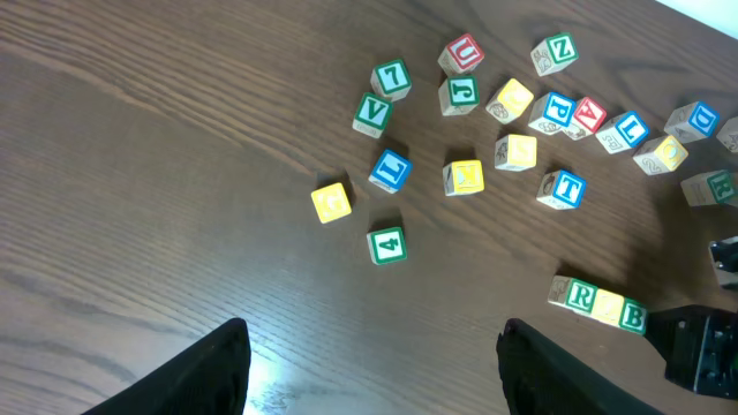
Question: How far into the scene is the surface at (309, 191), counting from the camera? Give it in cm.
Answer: 37.6

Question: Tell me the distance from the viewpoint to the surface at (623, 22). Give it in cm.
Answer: 43.4

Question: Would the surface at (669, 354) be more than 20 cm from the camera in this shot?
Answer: Yep.

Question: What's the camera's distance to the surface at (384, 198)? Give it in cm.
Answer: 38.4

